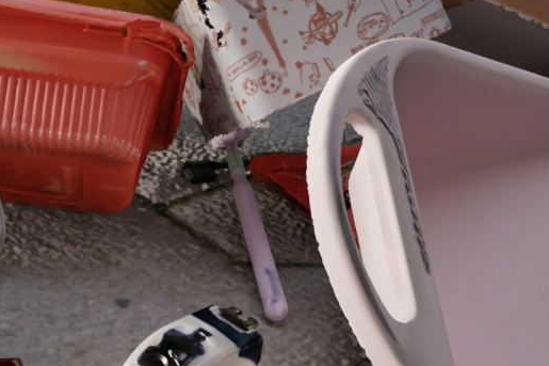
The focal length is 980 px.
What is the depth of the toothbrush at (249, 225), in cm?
60.7
